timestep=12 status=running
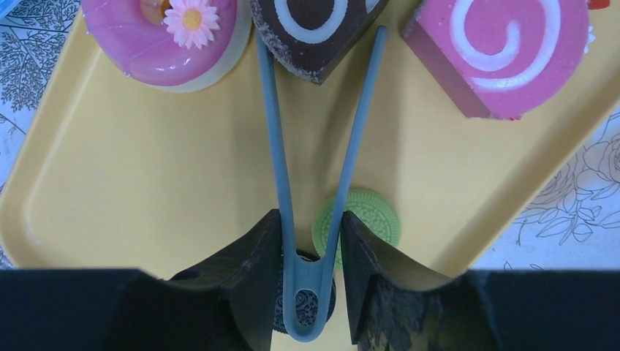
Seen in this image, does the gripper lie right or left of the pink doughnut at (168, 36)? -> right
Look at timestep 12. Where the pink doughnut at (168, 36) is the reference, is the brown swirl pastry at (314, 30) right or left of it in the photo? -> right
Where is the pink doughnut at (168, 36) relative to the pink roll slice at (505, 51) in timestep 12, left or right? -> left
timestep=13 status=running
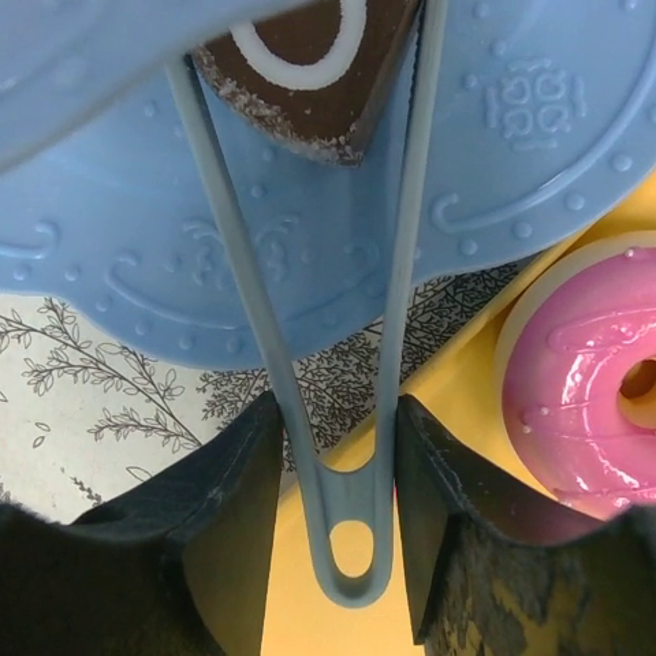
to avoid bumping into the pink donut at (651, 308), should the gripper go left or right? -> left
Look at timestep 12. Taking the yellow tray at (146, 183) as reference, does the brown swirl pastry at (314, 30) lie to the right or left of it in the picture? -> right
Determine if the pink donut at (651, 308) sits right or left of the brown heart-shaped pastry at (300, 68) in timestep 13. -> right
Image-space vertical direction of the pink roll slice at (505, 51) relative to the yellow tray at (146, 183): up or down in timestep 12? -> up
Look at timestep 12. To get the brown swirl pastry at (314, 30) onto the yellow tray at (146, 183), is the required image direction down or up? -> down
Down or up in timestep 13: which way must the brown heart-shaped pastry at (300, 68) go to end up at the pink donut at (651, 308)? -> down
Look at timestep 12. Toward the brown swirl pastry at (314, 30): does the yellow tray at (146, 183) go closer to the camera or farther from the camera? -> closer
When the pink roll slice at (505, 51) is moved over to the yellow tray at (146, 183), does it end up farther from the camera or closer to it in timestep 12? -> farther
